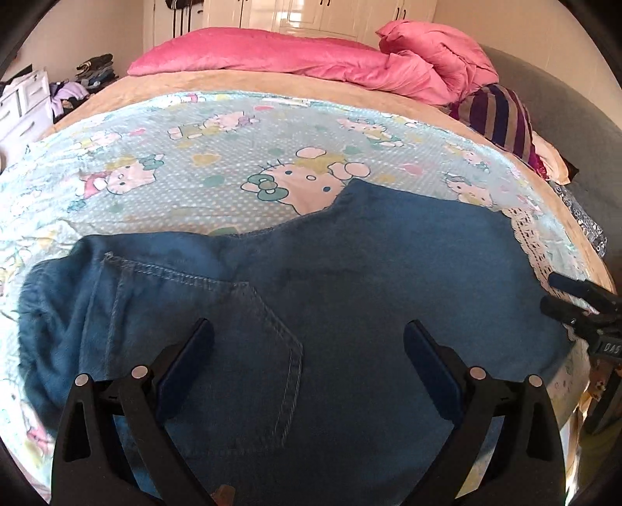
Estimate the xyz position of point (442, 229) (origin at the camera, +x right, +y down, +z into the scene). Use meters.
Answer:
(0.124, -0.025, 0.195)

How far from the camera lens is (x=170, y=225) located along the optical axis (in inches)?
6.74

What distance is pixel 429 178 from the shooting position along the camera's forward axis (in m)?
0.279

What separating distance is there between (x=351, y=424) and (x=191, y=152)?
298 mm

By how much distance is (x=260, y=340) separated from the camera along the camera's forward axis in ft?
0.380

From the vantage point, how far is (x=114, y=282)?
0.309 ft

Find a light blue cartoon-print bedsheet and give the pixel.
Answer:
[218, 195]

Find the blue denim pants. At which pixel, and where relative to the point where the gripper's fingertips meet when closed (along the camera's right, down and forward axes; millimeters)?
(350,296), offset (25, -11, 11)

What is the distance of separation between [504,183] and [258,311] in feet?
1.684

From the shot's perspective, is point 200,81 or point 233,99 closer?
point 233,99

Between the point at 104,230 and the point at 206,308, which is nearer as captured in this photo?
the point at 206,308

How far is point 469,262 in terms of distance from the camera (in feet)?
0.580

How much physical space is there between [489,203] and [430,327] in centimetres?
27.0

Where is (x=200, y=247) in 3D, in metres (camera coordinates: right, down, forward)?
(-0.070, -0.006, 0.145)

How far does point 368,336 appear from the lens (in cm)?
12.7

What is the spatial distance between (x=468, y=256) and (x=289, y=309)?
166 millimetres

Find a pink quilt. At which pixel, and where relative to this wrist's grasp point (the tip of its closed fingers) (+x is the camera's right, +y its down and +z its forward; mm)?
[296, 58], offset (-42, -680, 452)

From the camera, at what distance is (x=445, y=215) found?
210 mm

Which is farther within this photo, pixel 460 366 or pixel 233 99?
pixel 233 99

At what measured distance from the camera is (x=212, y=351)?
104 millimetres
